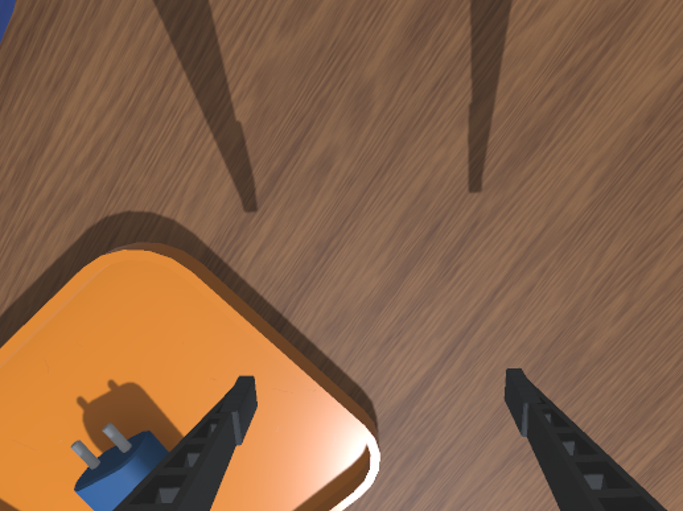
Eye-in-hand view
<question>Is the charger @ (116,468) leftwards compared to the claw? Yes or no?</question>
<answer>Yes</answer>
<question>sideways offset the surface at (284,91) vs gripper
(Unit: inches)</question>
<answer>1.6 in left</answer>
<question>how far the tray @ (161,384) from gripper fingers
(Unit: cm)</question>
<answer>12.6 cm</answer>
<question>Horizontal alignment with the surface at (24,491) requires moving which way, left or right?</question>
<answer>Left</answer>
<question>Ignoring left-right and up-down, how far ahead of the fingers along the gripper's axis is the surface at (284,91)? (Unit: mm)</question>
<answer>53 mm</answer>
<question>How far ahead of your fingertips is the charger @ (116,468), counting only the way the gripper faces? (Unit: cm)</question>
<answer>2.2 cm</answer>
